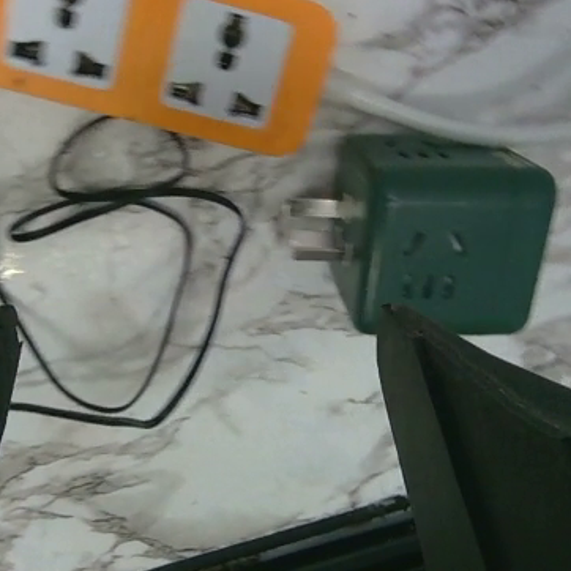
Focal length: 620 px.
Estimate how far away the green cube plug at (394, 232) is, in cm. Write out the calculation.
Actual size: about 8.6 cm
Edges: (285, 231), (547, 235)
Size in pixels = sqrt((547 - 285)^2 + (235 - 231)^2) = 262 px
Distance from the camera = focal length * actual size / size in pixels = 620 * 8.6 / 262 = 20.4 cm
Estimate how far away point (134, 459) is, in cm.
28.8
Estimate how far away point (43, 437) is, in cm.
28.2
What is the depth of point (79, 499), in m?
0.297
